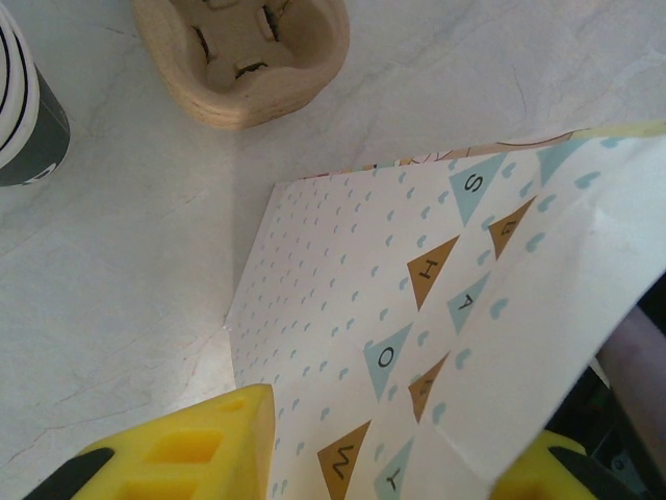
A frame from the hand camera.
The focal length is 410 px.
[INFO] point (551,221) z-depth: 6 centimetres.
